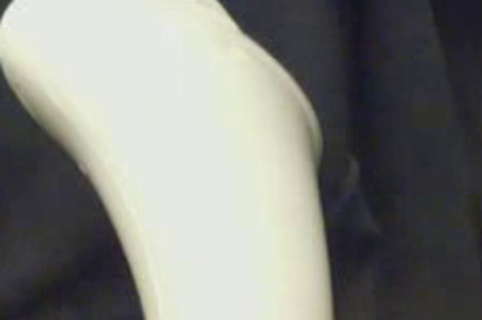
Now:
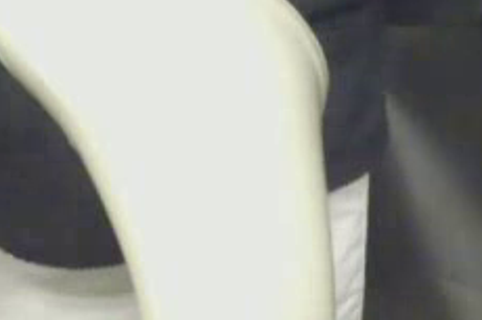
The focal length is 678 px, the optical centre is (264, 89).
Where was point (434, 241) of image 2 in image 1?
out of view
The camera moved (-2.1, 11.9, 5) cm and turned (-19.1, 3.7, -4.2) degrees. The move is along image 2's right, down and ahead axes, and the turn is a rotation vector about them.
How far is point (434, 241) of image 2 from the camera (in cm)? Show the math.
In image 1: out of view, so can't triangulate
Depth ≈ 75.0 cm
